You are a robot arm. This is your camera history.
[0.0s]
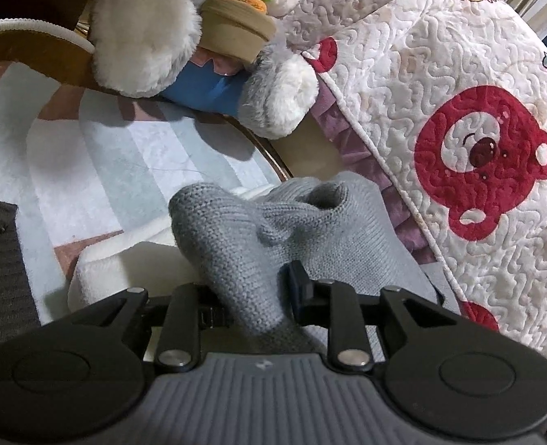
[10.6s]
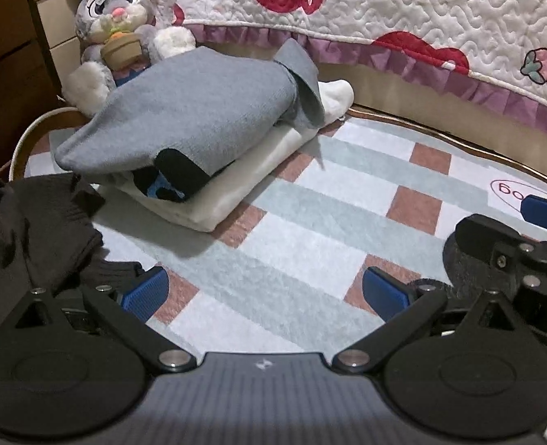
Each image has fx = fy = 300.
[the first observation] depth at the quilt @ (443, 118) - 39.6 centimetres
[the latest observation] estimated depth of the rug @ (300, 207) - 39.3 centimetres
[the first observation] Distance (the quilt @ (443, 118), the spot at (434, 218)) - 15.5 centimetres
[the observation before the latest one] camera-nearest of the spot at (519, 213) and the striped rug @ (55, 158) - the striped rug @ (55, 158)
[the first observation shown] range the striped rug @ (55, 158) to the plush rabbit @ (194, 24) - 17.3 centimetres
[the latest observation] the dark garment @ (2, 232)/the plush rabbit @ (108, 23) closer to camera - the dark garment
